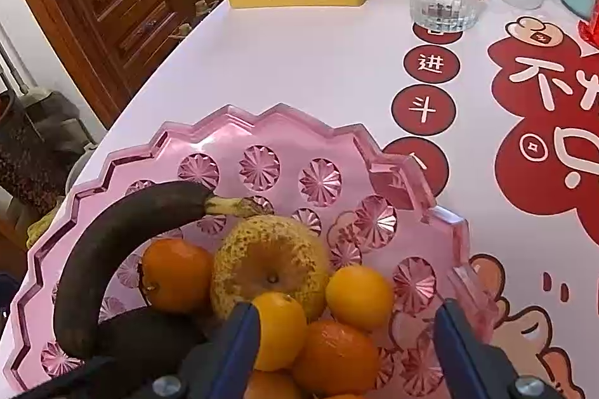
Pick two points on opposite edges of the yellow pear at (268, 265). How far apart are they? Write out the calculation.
Real size ~ 6.2 cm
Edge pixels: (213, 265), (331, 266)
Apparent size = sqrt((331 - 213)**2 + (266 - 265)**2) = 118 px
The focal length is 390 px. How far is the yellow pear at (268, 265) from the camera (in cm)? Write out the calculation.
Depth = focal length * real size / apparent size = 390 * 6.2 / 118 = 20.5 cm
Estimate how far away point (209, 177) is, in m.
0.248
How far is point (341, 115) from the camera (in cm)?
32.6
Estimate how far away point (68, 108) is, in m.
1.027
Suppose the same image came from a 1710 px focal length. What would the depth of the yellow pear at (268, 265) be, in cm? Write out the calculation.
Depth = focal length * real size / apparent size = 1710 * 6.2 / 118 = 89.8 cm
